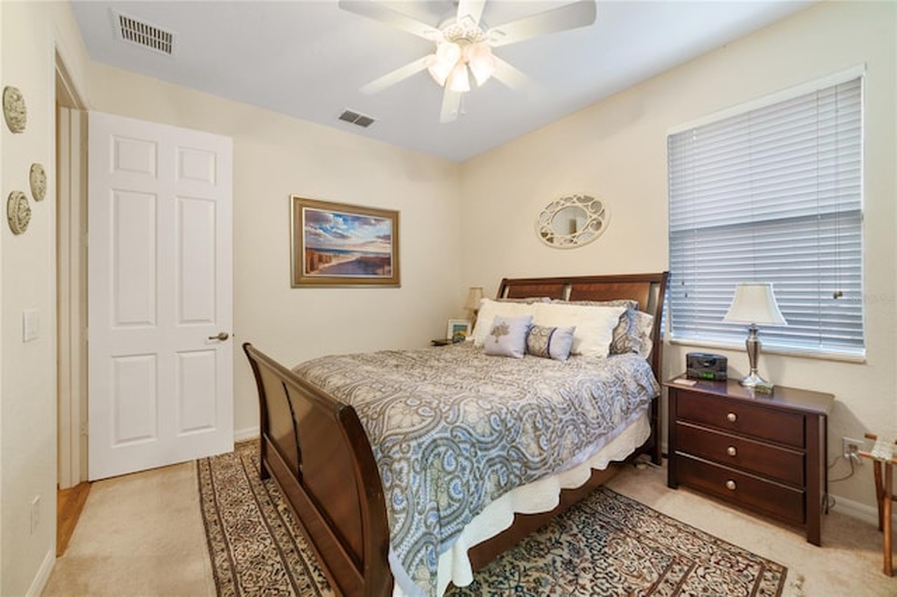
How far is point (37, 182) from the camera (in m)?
1.577
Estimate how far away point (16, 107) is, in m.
1.372
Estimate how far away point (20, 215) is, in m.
1.387
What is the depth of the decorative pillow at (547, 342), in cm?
258.8
